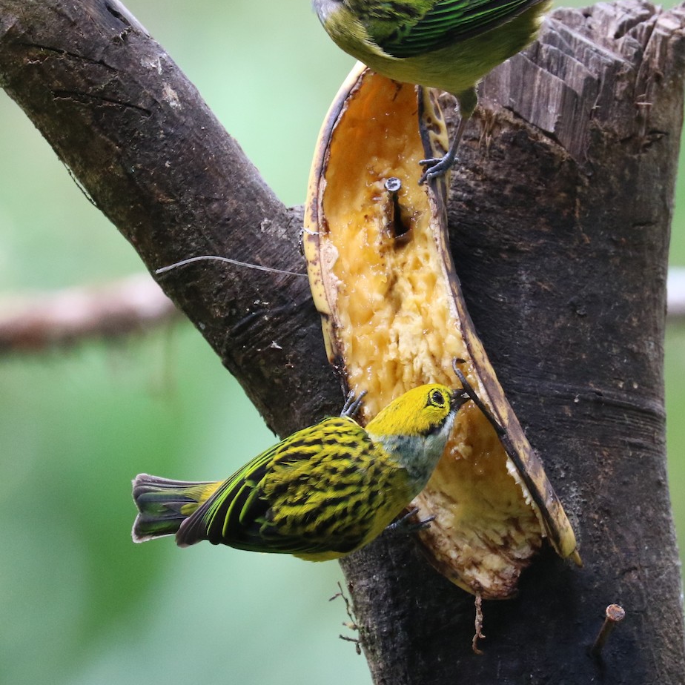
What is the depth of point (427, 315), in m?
6.263
